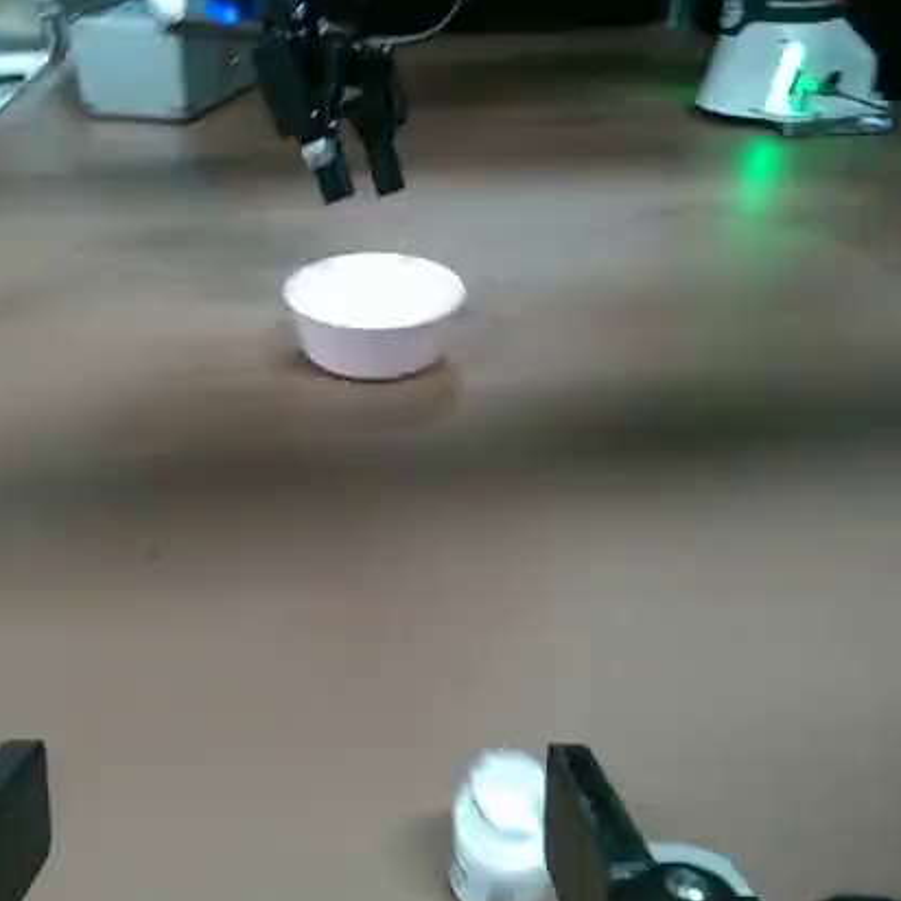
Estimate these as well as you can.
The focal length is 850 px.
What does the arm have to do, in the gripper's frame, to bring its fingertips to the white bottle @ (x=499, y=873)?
5.3cm to the right, 8.4cm down, 9.7cm forward.
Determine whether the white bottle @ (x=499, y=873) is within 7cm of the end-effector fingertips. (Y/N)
N.
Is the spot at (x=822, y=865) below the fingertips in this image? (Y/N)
Y.
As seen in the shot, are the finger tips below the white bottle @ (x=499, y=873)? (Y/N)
N.
